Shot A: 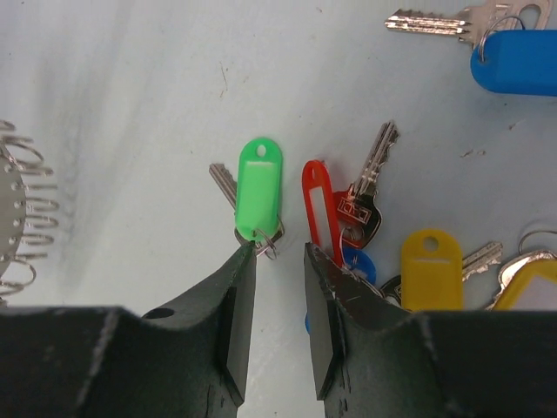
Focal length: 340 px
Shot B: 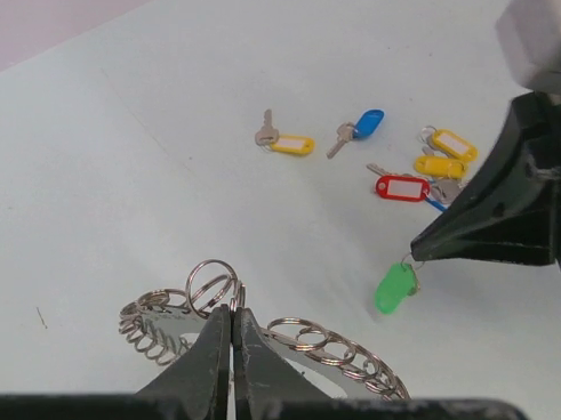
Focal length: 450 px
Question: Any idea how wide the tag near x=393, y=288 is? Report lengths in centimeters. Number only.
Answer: 2.4

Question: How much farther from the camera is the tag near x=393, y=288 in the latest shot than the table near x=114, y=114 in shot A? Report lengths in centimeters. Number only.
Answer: 16.0

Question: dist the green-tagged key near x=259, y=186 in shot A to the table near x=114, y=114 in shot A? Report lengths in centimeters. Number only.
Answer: 11.4

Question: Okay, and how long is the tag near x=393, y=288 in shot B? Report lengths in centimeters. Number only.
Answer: 4.2

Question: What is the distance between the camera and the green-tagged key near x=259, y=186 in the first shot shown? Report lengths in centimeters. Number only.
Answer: 16.2

